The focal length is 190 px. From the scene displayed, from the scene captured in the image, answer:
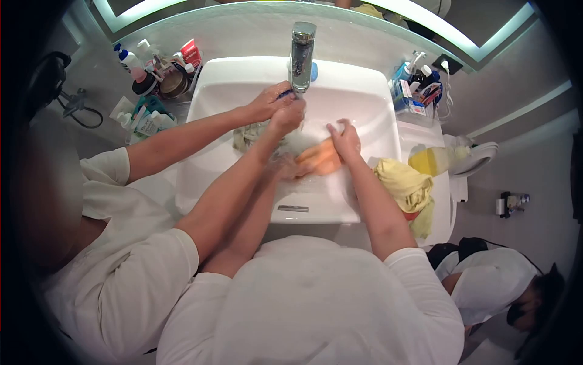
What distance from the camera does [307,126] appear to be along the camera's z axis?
0.572m

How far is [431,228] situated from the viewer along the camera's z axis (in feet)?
3.126

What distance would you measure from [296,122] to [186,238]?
0.290 metres

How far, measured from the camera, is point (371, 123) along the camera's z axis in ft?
1.706

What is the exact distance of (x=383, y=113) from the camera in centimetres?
49.9

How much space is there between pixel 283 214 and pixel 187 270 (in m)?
0.256

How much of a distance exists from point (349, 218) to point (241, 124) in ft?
1.049

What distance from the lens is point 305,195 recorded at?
1.648ft

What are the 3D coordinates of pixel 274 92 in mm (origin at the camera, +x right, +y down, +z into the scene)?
(-54, -169, 352)

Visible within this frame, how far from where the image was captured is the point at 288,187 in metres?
0.516

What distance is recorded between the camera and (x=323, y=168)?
522 millimetres

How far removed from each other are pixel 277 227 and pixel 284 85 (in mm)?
410

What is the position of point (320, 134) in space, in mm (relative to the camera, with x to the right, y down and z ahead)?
(59, -127, 564)

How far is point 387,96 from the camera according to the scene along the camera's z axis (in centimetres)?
48.0

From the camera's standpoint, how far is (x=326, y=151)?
0.511 m

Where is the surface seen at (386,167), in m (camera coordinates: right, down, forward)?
(0.209, -0.020, 0.421)

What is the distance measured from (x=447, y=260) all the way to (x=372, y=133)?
61.6cm

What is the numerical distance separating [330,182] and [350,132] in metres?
0.153
